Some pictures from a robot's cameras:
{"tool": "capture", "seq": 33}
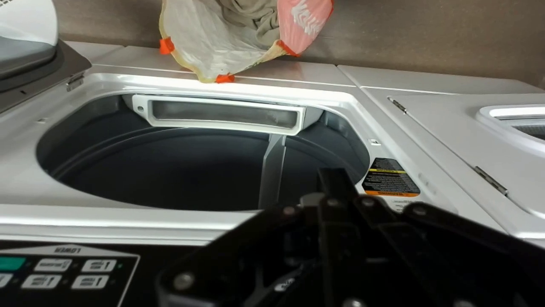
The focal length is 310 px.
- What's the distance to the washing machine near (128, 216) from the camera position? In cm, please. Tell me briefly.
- Somewhere near 30.2 cm.
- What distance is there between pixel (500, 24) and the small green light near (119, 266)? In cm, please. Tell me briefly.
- My estimate is 133.9 cm.
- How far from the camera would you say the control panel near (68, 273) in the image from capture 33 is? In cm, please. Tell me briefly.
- About 24.3 cm.
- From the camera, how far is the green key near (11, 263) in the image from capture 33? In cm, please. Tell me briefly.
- 24.7 cm or so.
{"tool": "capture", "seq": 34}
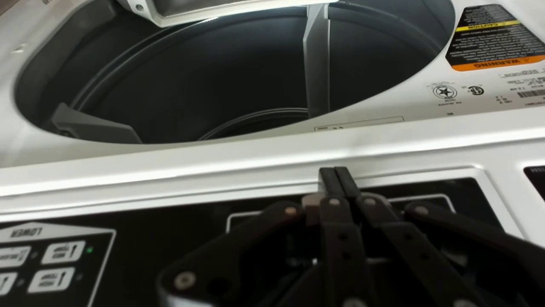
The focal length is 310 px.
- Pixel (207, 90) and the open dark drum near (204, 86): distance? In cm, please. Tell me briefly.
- 1.5 cm
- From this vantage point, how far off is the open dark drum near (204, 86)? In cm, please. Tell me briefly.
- 79.7 cm, roughly.
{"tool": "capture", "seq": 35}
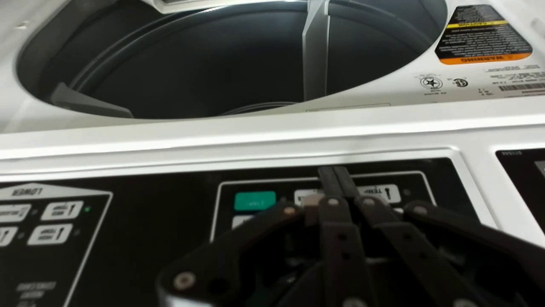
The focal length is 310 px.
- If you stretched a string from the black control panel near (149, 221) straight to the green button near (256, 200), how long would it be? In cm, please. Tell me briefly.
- Straight line: 6.2 cm.
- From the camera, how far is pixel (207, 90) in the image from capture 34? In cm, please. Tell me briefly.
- The depth is 80.7 cm.
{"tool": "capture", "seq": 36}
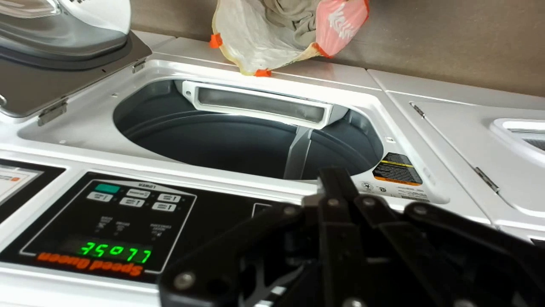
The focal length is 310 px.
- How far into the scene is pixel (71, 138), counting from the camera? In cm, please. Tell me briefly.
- Around 45.5 cm.
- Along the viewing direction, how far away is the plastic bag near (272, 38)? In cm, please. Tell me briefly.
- 100.6 cm.
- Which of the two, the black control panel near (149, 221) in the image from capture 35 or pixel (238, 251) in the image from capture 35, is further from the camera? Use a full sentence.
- The black control panel near (149, 221) in the image from capture 35 is the more distant one.
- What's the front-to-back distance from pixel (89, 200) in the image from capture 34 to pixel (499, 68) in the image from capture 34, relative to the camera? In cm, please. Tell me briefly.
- 6.0 cm.
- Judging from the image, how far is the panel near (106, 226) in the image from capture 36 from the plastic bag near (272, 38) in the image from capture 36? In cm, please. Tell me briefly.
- Around 84.0 cm.
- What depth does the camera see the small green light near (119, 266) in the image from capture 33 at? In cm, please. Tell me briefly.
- I'd estimate 25.4 cm.
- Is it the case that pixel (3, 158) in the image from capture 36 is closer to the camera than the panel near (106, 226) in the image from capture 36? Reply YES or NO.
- NO
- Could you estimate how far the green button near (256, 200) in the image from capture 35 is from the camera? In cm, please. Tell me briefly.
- About 18.5 cm from the camera.
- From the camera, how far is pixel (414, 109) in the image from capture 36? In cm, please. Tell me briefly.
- Maybe 78.4 cm.
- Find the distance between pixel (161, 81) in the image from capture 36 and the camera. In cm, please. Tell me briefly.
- That's 78.6 cm.
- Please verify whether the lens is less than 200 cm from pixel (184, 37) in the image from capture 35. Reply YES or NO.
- YES
